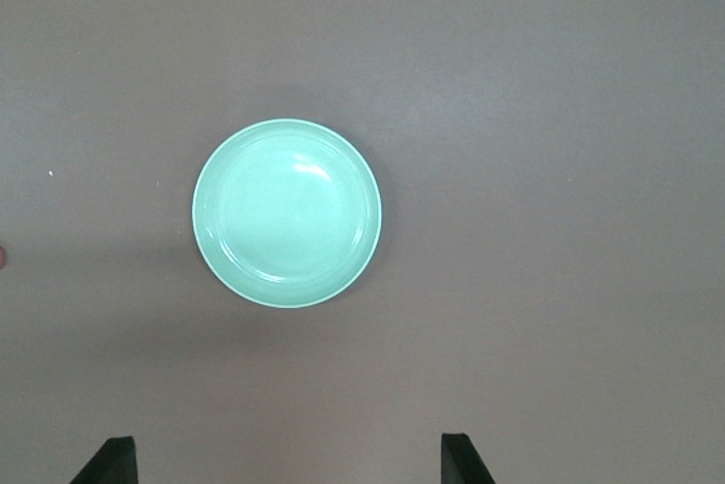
How far is it, along the gripper's heading, from the fingertips to the mint green plate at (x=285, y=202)? -> approximately 40.7 cm
If I wanted my jaws lined up with the mint green plate, how far would I slide sideways? -> 2.6 cm left
